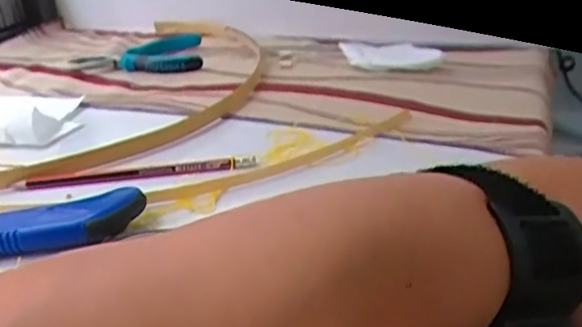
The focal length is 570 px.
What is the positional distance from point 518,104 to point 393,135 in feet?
0.359

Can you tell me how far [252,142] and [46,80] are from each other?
27.0 cm

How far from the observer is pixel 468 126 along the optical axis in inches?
17.83

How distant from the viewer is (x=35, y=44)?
70.3 cm

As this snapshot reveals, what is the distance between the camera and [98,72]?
2.007ft

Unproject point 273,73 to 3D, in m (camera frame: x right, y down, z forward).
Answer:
(-0.017, -0.089, 0.567)

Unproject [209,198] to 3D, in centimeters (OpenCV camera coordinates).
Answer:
(-5.2, 2.3, 36.9)

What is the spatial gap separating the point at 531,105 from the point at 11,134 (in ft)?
1.407

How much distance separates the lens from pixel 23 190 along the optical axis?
392mm

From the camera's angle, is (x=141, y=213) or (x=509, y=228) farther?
(x=141, y=213)

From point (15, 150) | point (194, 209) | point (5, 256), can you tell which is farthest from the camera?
point (15, 150)

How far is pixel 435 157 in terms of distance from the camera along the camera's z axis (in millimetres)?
432

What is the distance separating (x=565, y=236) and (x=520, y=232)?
0.053 feet

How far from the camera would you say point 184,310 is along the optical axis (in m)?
0.127

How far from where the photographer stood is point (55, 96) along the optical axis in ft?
1.797

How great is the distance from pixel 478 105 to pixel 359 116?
9.3 cm

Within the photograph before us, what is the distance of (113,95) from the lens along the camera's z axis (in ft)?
1.759

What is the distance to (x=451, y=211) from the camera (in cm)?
18.2

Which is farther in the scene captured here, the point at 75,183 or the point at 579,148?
the point at 579,148

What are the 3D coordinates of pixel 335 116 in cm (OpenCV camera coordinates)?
(3.6, -3.8, 46.7)

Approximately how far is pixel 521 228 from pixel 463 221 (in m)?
0.023

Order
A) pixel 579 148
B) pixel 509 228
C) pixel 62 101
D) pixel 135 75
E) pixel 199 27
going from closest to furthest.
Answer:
pixel 509 228 < pixel 62 101 < pixel 135 75 < pixel 199 27 < pixel 579 148
